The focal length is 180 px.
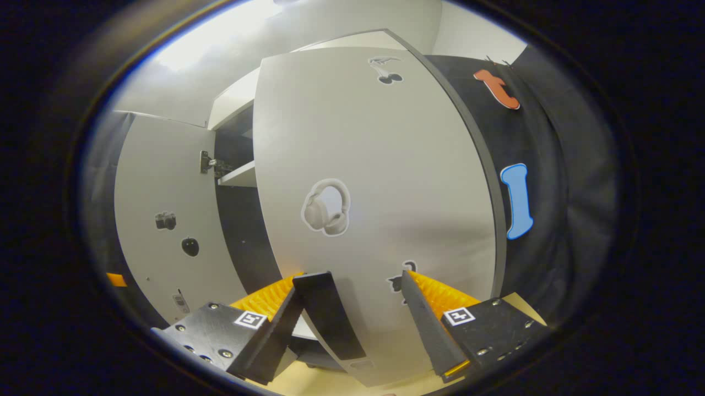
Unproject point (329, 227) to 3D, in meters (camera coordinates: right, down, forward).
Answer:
(-0.024, 0.029, 0.169)

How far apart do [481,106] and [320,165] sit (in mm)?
644

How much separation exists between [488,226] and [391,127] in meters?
0.173

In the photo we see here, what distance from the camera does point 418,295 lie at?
10.3 cm

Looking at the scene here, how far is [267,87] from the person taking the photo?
7.45 inches

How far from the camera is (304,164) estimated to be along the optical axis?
6.86 inches

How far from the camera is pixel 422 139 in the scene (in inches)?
6.77

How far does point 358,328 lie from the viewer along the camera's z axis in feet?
0.520

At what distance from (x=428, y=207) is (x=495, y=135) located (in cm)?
54.1

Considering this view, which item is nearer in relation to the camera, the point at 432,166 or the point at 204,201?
the point at 432,166

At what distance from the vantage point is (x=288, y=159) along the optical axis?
176mm

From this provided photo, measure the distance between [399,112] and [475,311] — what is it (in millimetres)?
218

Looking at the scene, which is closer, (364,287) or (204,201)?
(364,287)

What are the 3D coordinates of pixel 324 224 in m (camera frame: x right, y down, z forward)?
(-0.029, 0.025, 0.169)

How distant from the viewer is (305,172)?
0.174 m

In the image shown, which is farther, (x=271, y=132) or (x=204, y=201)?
(x=204, y=201)

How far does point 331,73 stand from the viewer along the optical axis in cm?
18.0

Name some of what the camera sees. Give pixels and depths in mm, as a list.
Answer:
- dark handle [330,316]: 129 mm
